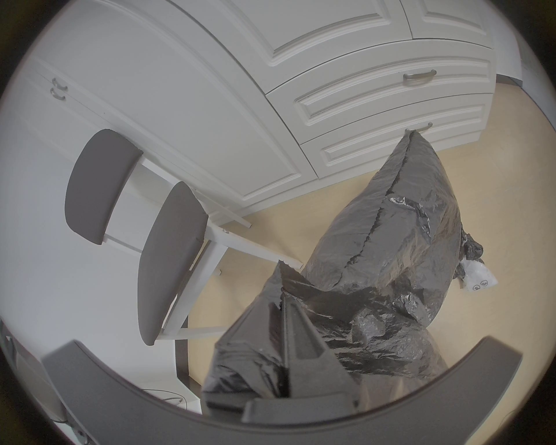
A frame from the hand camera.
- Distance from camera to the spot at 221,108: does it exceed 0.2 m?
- yes
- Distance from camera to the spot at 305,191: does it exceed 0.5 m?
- yes
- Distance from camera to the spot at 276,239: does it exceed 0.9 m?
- no
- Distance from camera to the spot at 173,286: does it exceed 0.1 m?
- yes
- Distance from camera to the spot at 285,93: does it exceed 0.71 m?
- no
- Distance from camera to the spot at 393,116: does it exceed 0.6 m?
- no
